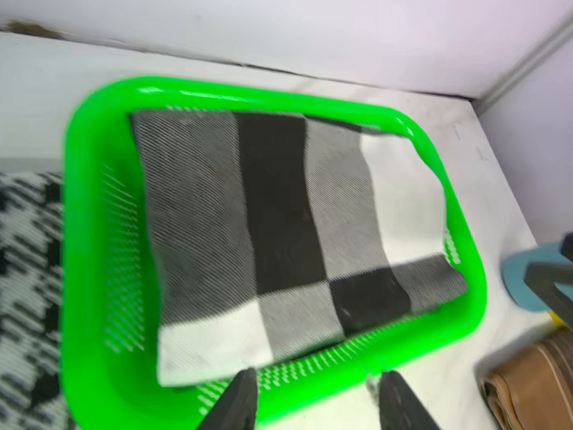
[request] What planar nudge makes the fingers point straight at the green basket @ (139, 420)?
(A) 4.4 in to the left, then 3.2 in down
(B) 4.4 in to the right, then 3.2 in down
(C) 4.4 in to the right, then 3.2 in up
(D) 4.4 in to the left, then 3.2 in up
[reply] (A)
[request] Would you say the houndstooth cloth @ (297, 209) is less than 3 in from the gripper's fingertips?
(A) Yes
(B) No
[reply] (B)
[request] What's the forward offset of the green basket from the fingertips along the tool axis?
(A) 2.5 in
(B) 1.4 in
[reply] (B)
